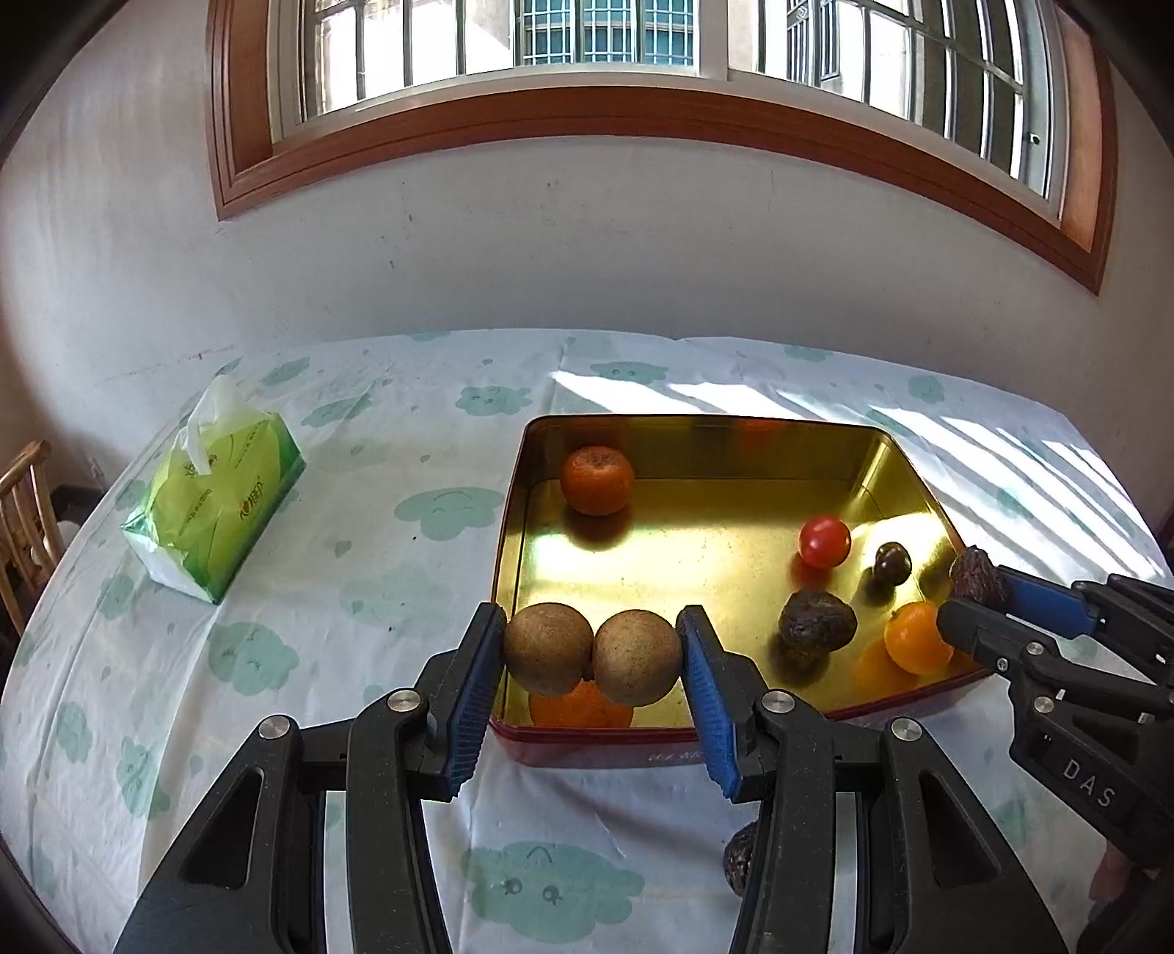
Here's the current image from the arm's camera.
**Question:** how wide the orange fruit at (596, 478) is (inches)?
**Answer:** I'd estimate 1.6 in.

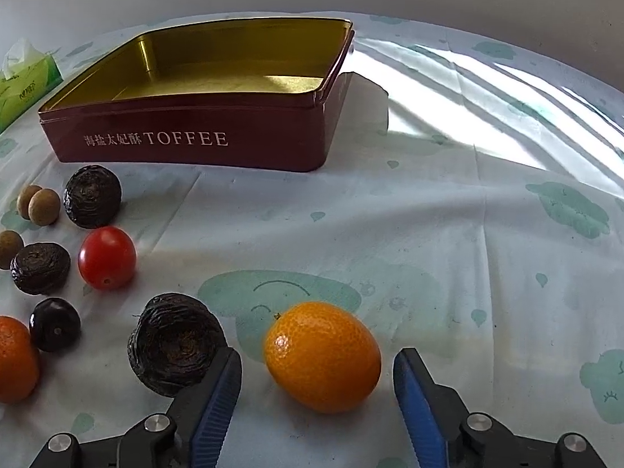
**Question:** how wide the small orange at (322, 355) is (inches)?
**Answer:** I'd estimate 1.5 in.

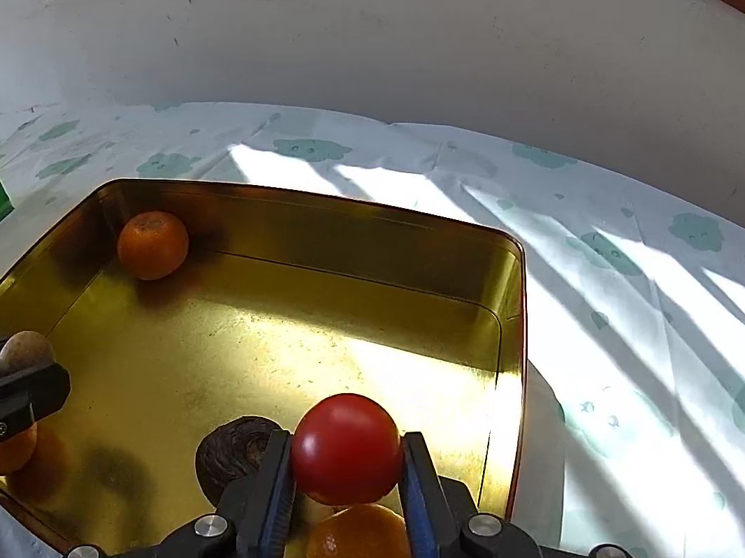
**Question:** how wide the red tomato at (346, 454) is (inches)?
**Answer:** I'd estimate 1.1 in.

